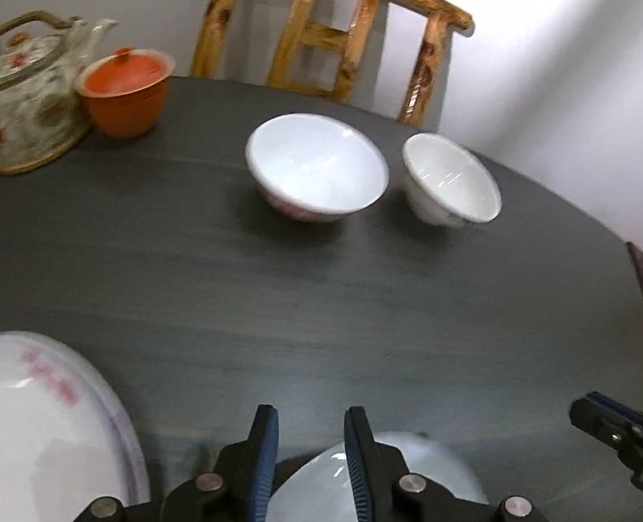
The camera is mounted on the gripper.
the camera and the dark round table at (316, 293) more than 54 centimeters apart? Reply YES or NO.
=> NO.
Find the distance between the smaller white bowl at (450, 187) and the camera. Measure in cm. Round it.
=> Approximately 35 centimeters.
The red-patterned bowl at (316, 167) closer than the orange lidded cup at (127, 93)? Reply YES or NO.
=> NO.
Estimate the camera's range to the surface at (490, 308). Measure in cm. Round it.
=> Depth: 32 centimeters.
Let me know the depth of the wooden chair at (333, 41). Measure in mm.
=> Approximately 464 millimeters.
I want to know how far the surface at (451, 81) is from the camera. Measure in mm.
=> That's 568 millimeters.
